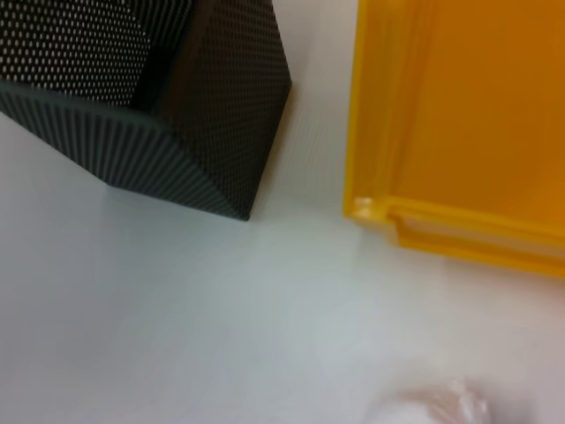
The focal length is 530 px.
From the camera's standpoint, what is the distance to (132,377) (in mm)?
224

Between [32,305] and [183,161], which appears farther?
[32,305]

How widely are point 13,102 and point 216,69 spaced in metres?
0.060

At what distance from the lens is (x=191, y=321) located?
22.6 centimetres

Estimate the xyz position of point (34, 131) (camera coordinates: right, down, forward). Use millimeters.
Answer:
(-88, -28, 186)

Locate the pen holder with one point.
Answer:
(167, 98)

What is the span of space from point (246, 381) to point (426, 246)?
0.091 meters

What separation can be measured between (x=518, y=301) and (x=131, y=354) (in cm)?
15.8

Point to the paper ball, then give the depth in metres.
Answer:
[433, 410], 0.203 metres

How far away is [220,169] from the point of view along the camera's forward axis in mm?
184

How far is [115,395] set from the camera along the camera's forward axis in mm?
223

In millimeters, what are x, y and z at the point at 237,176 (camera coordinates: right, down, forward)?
(-19, -14, 205)

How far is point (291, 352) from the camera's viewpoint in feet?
0.711

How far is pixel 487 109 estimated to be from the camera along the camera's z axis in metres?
0.232

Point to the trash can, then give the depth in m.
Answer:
[459,114], 0.233 m

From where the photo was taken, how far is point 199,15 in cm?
14.1

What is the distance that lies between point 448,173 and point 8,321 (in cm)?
20.2

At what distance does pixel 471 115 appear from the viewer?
23.2cm

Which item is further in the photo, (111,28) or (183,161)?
(111,28)
